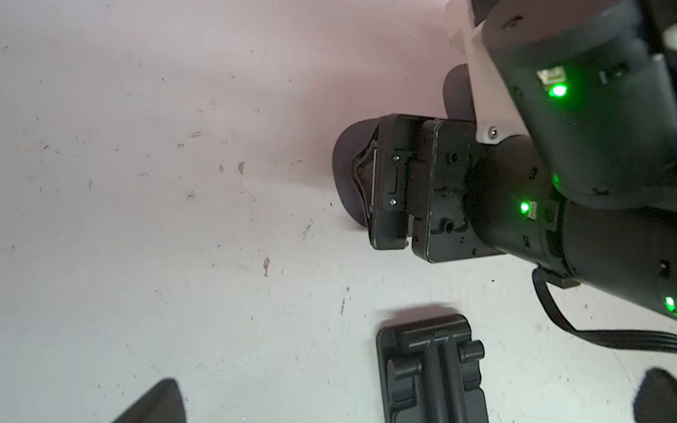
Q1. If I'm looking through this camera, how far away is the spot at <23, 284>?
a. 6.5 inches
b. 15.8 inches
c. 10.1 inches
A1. c. 10.1 inches

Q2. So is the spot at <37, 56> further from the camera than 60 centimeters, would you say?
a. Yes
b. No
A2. b. No

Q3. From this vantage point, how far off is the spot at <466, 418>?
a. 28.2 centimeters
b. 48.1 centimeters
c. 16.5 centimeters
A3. a. 28.2 centimeters

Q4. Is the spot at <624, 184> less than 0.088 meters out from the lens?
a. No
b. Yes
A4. a. No

